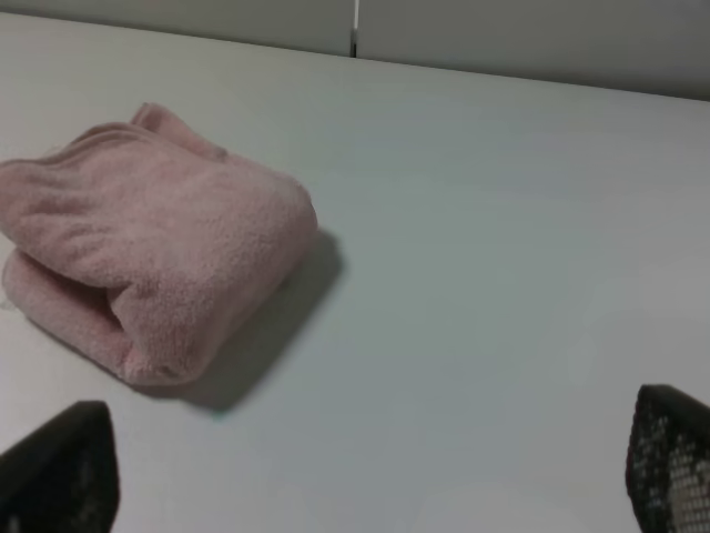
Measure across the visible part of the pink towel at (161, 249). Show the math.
Real span ≈ 17.7 cm
Edges: (22, 159), (254, 309)
Span in the image = √((254 − 22)² + (309 − 159)²) = 276 px
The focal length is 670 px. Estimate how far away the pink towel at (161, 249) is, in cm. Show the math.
Depth = focal length × real span / span in the image = 670 × 17.7 / 276 = 43.0 cm
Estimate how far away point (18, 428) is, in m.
0.394
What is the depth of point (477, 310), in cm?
46.9
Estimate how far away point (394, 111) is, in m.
0.628
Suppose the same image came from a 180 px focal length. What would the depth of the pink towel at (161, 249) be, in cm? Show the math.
Depth = focal length × real span / span in the image = 180 × 17.7 / 276 = 11.5 cm
